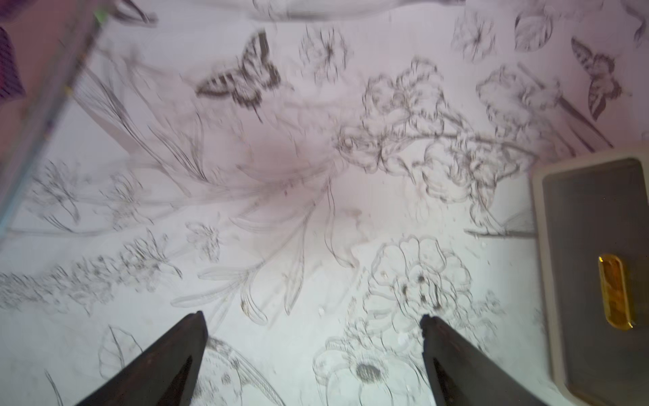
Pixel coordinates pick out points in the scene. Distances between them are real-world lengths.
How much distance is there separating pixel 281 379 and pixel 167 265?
0.134 m

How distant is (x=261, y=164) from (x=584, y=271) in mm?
308

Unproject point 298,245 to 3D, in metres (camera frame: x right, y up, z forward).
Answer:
(-0.014, -0.040, 0.211)

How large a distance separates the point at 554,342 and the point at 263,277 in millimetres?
293

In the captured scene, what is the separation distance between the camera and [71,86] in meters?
0.207

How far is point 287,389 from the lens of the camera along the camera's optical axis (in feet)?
0.640

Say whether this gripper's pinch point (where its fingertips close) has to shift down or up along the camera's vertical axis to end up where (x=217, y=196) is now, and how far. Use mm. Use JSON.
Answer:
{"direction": "up", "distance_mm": 53}

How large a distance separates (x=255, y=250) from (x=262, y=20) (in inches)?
8.54

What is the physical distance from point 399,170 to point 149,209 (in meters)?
0.235

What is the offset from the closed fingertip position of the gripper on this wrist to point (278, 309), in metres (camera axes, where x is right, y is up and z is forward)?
(-0.032, -0.041, 0.107)

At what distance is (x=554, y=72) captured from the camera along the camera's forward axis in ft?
0.886

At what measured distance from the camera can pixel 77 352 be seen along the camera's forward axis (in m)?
0.181

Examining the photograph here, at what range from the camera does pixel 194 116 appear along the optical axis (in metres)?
0.214

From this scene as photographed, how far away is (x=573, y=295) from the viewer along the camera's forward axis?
21.2 cm

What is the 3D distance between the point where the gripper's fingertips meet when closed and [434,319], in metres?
0.047

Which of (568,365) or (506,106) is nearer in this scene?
(568,365)

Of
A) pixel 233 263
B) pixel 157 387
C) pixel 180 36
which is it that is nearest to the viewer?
pixel 157 387

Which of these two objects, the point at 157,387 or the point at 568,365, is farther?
the point at 568,365

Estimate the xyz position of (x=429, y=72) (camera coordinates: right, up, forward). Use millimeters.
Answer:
(127, 130, 250)

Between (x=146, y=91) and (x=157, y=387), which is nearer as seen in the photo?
(x=157, y=387)

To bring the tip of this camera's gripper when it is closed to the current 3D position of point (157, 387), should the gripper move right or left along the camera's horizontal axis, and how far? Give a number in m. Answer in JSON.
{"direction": "left", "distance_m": 0.047}

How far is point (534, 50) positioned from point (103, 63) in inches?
18.28

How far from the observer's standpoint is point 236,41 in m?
0.228

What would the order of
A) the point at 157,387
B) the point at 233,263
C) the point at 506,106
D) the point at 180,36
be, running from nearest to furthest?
1. the point at 157,387
2. the point at 233,263
3. the point at 180,36
4. the point at 506,106

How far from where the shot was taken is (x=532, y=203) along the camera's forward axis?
0.805 ft

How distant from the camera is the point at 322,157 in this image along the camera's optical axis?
0.224 metres

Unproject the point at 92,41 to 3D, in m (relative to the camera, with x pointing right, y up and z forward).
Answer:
(-0.208, 0.139, 0.214)
